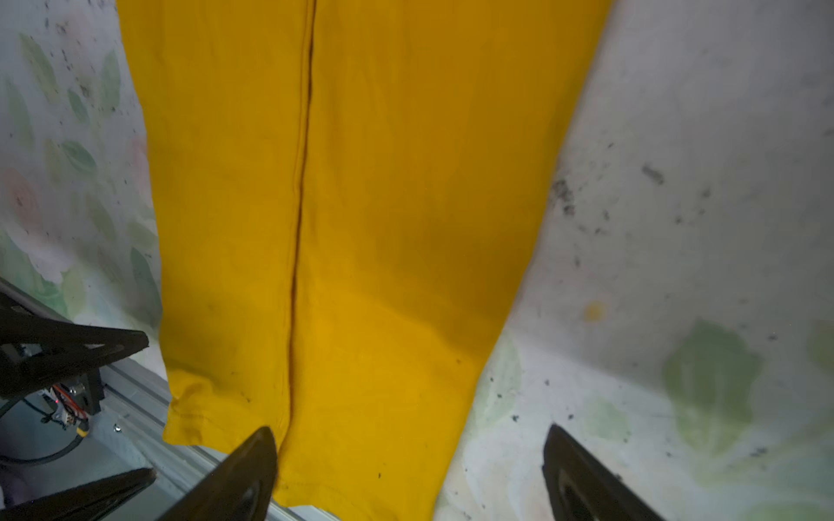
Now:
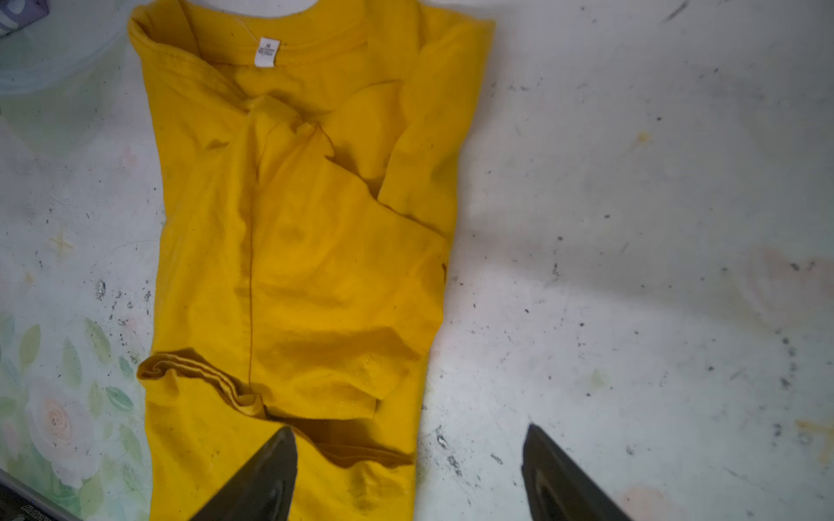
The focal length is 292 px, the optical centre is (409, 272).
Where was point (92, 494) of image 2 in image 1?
[75, 290]
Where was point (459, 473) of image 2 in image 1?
[569, 215]
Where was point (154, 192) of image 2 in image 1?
out of view
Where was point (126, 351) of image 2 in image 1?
[74, 78]
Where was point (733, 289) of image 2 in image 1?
out of view
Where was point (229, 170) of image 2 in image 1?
out of view
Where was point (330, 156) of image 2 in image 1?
out of view
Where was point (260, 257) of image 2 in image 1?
out of view
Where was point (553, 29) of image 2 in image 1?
out of view
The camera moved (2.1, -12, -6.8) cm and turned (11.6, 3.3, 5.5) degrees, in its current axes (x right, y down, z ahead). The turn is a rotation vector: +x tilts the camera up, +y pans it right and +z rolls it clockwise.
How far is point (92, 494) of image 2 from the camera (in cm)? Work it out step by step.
In image 1: (75, 290)
Lens distortion: small, but non-square pixels can throw off triangulation
Depth by eye ≈ 29.7 cm
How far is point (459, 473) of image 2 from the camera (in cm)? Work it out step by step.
In image 1: (569, 215)
Lens distortion: small, but non-square pixels can throw off triangulation
Depth by eye ≈ 18.2 cm
